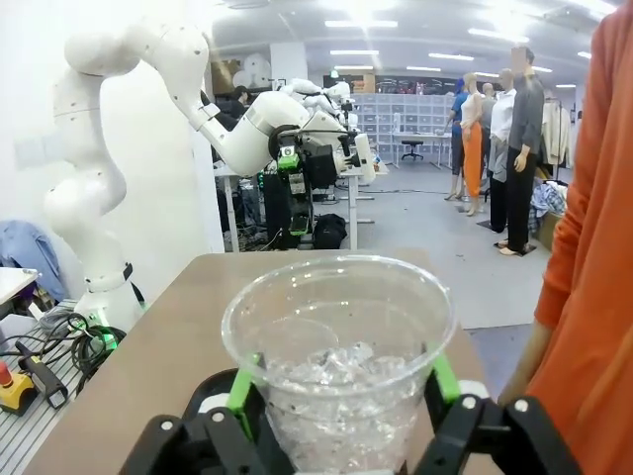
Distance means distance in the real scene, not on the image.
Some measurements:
Point <212, 182> lies at a distance from point <481, 45> of about four hundred sixty-five centimetres.
Measured from the camera, point <429, 23> is three hundred seventy-four centimetres away.
Of the two, point <212, 182> and point <196, 359>, the one nearest the camera is point <196, 359>.
The direct distance between point <429, 23> and point <380, 427> works out to four hundred eighty-eight centimetres.
